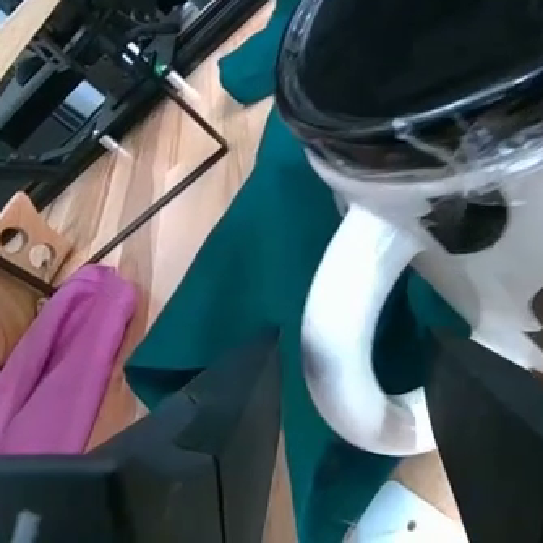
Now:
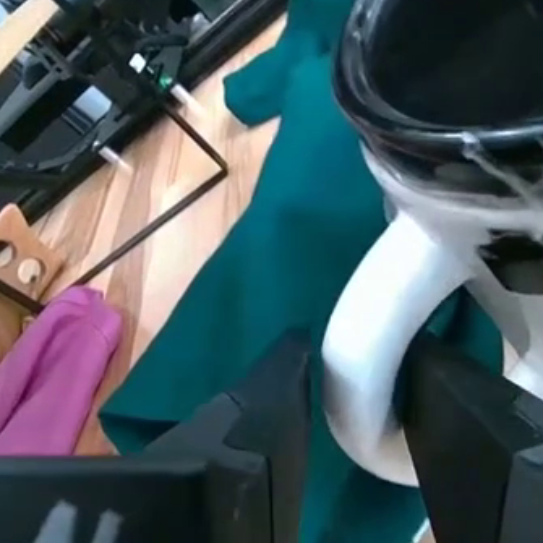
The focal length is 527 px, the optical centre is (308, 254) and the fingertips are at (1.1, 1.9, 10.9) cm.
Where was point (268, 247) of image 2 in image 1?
[268, 214]
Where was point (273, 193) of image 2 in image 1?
[270, 165]
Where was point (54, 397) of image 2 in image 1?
[76, 365]
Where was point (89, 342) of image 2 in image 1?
[108, 312]
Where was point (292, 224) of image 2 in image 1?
[290, 190]
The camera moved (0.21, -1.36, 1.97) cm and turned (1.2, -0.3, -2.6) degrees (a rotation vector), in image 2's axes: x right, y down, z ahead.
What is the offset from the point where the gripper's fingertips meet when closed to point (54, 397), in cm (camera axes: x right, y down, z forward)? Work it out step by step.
Same point in image 1: (76, 365)
Lens distortion: small
Without the rotation = (76, 365) rotated by (-1.2, 0.3, 2.6) degrees = (73, 366)
Shift in y = 366 - 397 = -31 px
Pixels from centre = 366 - 254 = 112 px
Depth = (focal length * move down - pixels from centre * move ahead) / shift = (527 * (-1.36) - 112 * 1.97) / (-31) = (-716.72 - 220.64) / (-31) = -937.36 / (-31) = 30.2 cm
Right of the camera ≈ -14.8 cm
Down from the camera ≈ 8.3 cm
Offset = (right, down, depth) - fingertips = (-14.8, 8.3, 30.2) - (1.1, 1.9, 10.9) = (-15.9, 6.4, 19.3) cm
Between the fingers? no
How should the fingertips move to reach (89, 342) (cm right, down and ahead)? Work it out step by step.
Same point in image 1: (108, 312)
Lens distortion: small
Without the rotation = (108, 312) rotated by (-1.2, 0.3, 2.6) degrees = (108, 314)
Shift in y = 314 - 342 = -28 px
Pixels from centre = 314 - 254 = 60 px
Depth = (focal length * move down - pixels from centre * move ahead) / shift = (527 * (-1.36) - 60 * 1.97) / (-28) = (-716.72 - 118.2) / (-28) = -834.92 / (-28) = 29.8 cm
Right of the camera = (x - centre x) * depth / focal length = (89 - 308) * 29.8 / 527 = -12.4 cm
Down from the camera = (y - centre y) * depth / focal length = (342 - 254) * 29.8 / 527 = 5.0 cm
Offset = (right, down, depth) - fingertips = (-12.4, 5.0, 29.8) - (1.1, 1.9, 10.9) = (-13.5, 3.1, 18.9) cm
Between the fingers? no
